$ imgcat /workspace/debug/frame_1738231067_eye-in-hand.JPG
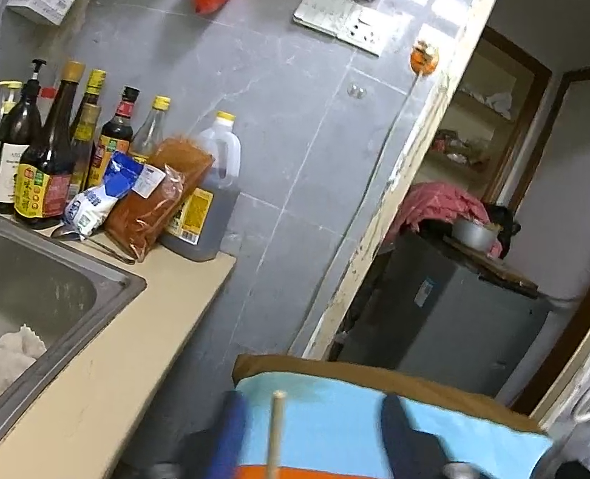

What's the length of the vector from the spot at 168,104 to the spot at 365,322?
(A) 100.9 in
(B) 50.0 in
B
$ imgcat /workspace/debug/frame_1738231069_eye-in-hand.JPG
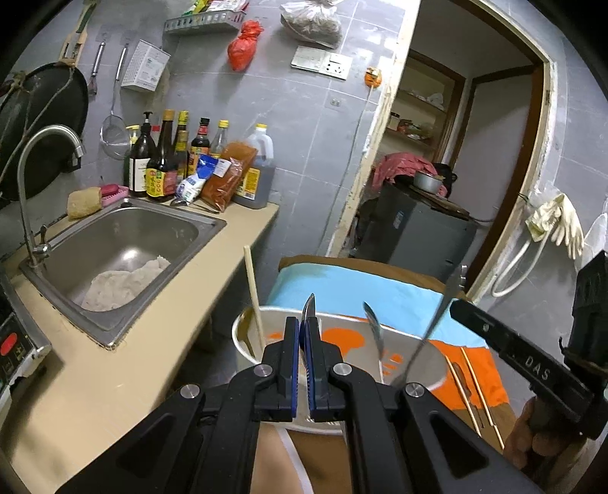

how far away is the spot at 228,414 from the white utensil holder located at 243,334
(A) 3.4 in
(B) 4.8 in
B
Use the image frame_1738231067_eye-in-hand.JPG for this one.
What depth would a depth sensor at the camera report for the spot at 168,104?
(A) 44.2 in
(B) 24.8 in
B
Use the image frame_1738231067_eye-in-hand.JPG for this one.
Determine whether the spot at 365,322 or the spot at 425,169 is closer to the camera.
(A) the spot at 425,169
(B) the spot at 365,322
B
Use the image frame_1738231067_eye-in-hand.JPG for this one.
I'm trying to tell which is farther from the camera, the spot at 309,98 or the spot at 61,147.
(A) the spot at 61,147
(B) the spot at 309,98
B
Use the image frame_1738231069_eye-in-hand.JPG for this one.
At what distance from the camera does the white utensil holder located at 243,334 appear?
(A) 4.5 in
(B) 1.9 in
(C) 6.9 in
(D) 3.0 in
C
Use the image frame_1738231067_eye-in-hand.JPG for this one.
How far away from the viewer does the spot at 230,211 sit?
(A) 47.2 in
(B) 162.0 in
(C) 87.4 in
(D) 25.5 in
D
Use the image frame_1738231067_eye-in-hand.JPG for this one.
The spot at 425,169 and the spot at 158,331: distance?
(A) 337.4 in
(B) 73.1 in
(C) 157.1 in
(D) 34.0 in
B
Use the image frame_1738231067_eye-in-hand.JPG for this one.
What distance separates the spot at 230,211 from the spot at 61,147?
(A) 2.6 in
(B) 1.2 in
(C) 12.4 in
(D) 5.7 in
C
